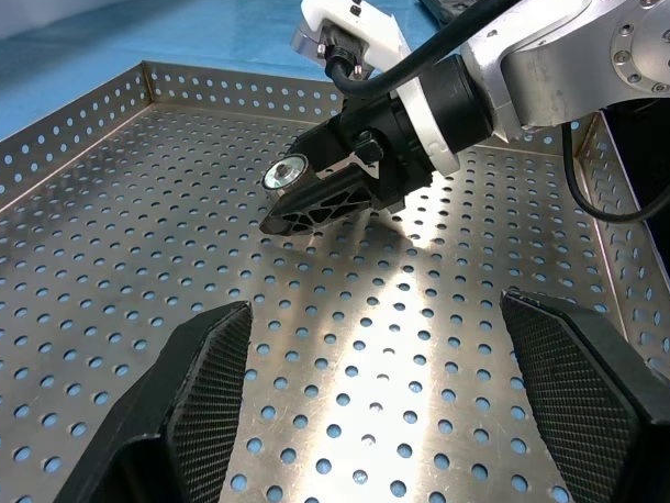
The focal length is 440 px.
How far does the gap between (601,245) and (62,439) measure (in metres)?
0.31

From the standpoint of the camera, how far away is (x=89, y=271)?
0.26m

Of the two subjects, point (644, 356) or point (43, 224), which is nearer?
point (644, 356)

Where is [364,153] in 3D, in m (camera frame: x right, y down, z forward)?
(0.016, -0.053, 0.232)

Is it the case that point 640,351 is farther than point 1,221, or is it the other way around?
point 1,221

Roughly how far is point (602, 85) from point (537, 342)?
0.520 ft

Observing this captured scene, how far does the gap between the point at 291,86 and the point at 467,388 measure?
0.930 ft

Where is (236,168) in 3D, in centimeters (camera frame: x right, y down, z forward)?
(-7.5, -6.4, 33.5)

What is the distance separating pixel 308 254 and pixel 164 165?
15.0 cm

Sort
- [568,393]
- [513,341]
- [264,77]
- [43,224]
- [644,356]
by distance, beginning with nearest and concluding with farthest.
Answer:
[568,393] → [513,341] → [644,356] → [43,224] → [264,77]

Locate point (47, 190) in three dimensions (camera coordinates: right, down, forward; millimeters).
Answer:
(-206, -44, 309)

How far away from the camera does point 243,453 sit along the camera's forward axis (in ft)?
0.59

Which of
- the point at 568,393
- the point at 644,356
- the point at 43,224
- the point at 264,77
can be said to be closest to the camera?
the point at 568,393

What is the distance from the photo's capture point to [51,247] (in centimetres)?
26.9

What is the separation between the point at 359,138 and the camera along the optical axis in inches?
9.46

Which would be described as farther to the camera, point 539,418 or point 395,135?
point 395,135

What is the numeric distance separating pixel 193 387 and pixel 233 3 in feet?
2.71

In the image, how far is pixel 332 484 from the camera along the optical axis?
172 millimetres

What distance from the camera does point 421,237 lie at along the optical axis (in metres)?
0.28

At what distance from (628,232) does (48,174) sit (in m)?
0.39

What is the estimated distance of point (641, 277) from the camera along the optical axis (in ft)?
0.74

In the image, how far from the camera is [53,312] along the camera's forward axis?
0.23 m

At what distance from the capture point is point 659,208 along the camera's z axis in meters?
0.22
